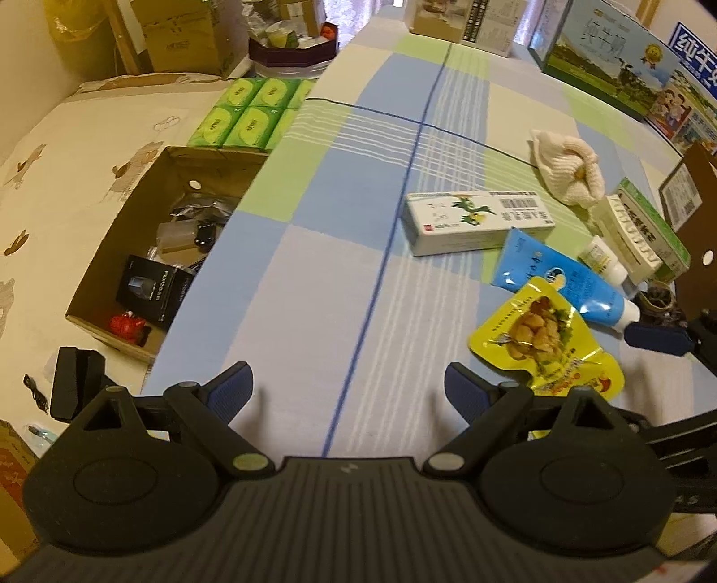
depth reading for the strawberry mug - not in the image
more remote of point <239, 168> and the cream knitted cloth - point <239, 168>
more distant of point <200, 176> / point <231, 75> - point <231, 75>
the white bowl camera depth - not in view
the pouch seen at <545, 345> distance from lens - 196 millimeters
